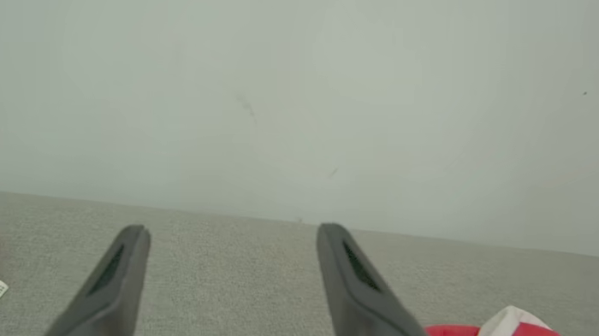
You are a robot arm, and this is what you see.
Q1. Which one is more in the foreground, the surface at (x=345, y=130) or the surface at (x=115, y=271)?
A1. The surface at (x=115, y=271) is closer.

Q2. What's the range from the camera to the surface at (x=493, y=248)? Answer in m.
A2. Maybe 0.549 m.

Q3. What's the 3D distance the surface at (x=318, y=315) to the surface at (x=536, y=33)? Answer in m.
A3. approx 0.609 m

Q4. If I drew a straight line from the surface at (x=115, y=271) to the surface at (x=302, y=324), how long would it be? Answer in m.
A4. I'd say 0.224 m.

